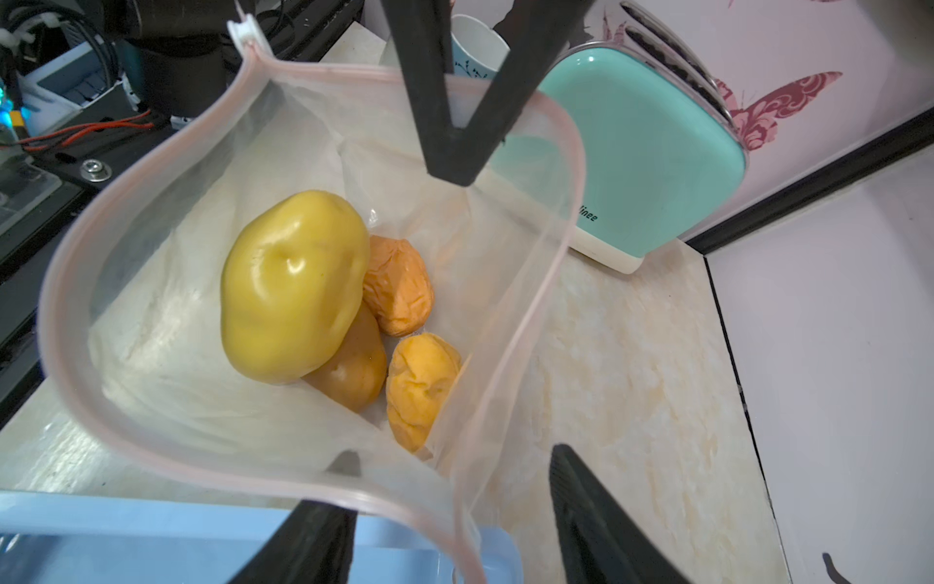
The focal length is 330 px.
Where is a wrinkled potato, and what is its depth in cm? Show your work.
Pixel: (397, 286)
Opposite edges: (392, 335), (405, 240)
Size in the image = sqrt((405 - 392)^2 + (335 - 240)^2) = 96 px
Actual size ≈ 7.1 cm
Distance = focal length * actual size / size in the image = 330 * 7.1 / 96 = 24.4 cm
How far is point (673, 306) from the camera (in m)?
0.504
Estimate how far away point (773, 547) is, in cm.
38.6
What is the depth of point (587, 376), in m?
0.365
